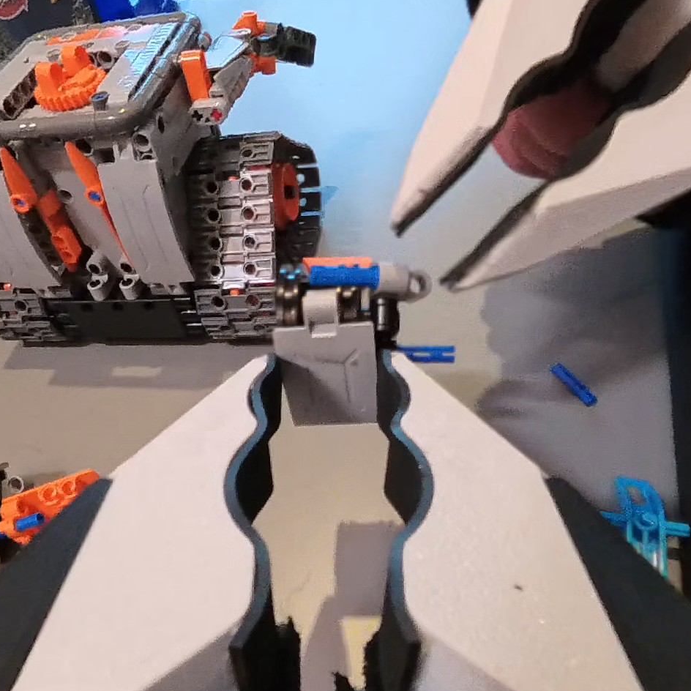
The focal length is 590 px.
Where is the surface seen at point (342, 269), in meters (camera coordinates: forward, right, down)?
(0.148, -0.001, -0.017)

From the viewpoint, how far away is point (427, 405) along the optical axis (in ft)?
0.364

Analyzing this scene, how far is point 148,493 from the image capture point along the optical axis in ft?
0.287

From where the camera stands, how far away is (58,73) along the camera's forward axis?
0.798 feet

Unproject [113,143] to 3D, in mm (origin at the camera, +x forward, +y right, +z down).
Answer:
(230, -87, -72)

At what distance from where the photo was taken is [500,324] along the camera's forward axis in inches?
11.29

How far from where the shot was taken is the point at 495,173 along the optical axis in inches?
14.82

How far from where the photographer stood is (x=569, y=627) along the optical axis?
67 mm

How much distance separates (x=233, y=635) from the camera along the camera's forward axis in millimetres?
65

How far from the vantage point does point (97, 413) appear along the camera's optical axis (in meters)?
0.276

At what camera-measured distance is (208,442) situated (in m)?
0.100
